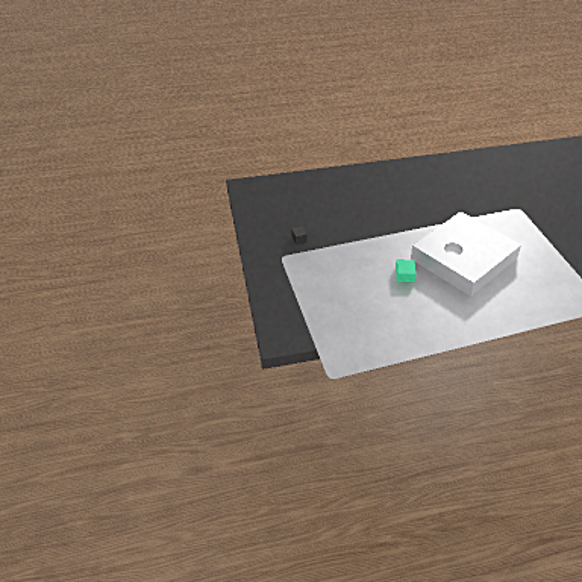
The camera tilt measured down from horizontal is 44°.
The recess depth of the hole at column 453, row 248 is 10 millimeters.
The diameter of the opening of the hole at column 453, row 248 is 37 millimeters.
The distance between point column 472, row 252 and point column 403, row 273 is 140 millimeters.
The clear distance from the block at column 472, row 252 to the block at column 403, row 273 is 16 millimeters.
